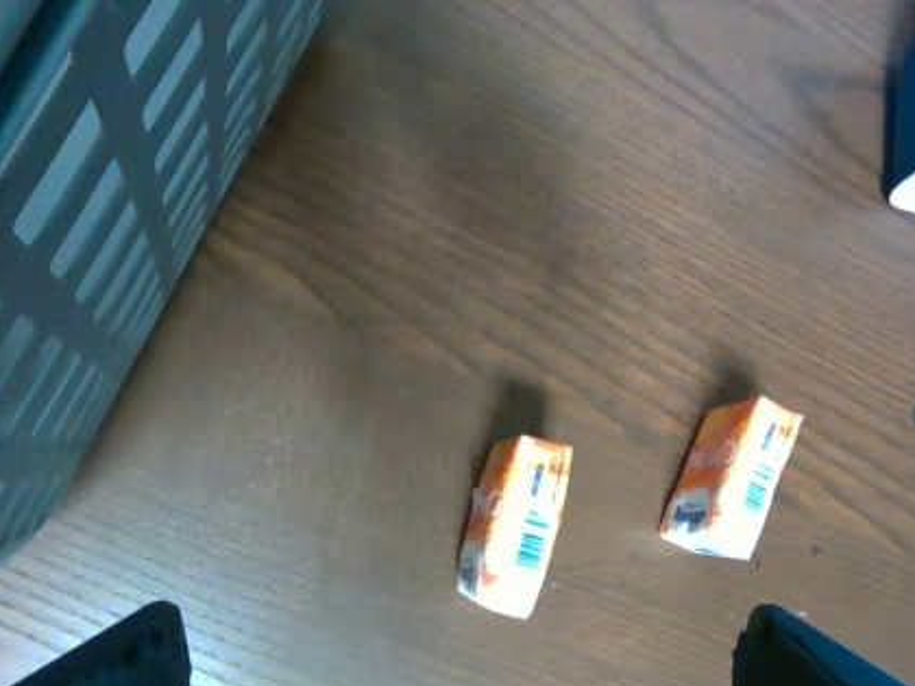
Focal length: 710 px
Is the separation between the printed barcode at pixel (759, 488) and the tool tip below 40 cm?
yes
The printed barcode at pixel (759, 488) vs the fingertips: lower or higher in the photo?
higher
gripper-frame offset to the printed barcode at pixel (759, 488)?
14.2 cm right / 11.3 cm down / 20.5 cm forward
